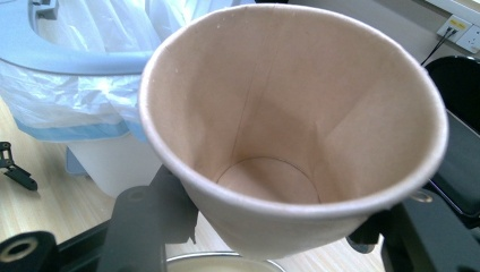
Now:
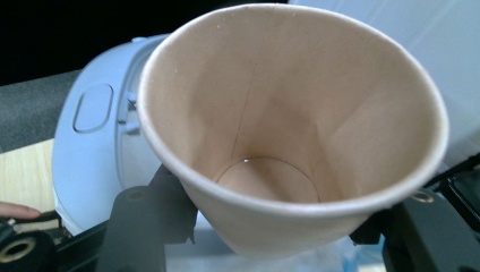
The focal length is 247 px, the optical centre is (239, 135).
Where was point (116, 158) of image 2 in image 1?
[29, 18]
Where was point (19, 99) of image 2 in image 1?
out of view
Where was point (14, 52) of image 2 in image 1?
out of view
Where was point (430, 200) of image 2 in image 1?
on the gripper
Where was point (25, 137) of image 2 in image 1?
out of view
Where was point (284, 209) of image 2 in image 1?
on the gripper
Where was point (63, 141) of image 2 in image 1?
out of view
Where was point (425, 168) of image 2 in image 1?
on the gripper
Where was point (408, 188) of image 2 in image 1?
on the gripper
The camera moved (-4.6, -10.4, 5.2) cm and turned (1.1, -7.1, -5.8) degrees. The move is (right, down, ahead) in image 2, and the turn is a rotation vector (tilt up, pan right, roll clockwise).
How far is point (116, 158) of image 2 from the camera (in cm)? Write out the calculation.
Same point in image 1: (29, 18)
Lens distortion: small
Corrected for the turn = (29, 18) rotated by (-1.1, 7.1, 5.8) degrees = (89, 16)
Shift in y = 16 - 158 = -142 px
Pixels from centre = 16 - 135 = -119 px
Depth = (focal length * move down - pixels from centre * move ahead) / shift = (247 * (-10.4) - (-119) * 5.2) / (-142) = (-2568.8 - (-618.8)) / (-142) = -1950 / (-142) = 13.7 cm
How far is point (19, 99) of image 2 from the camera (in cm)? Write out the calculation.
Same point in image 1: out of view, so can't triangulate
Depth by eye ~ 122.9 cm
